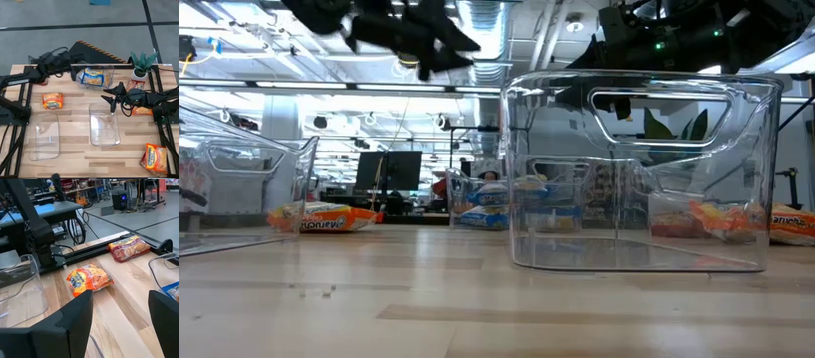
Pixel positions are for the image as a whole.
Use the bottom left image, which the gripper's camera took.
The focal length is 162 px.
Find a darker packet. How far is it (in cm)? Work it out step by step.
Position in the image: (129, 247)
Endpoints: (111, 254), (146, 242)
Apparent span = sqrt((146 - 111)^2 + (254 - 242)^2) = 37 px
Actual span ≈ 13.2 cm
Depth = focal length * actual span / apparent span = 162 * 13.2 / 37 = 57.8 cm
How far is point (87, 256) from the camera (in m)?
0.652
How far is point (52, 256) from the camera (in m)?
0.608
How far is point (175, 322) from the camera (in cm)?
7.3
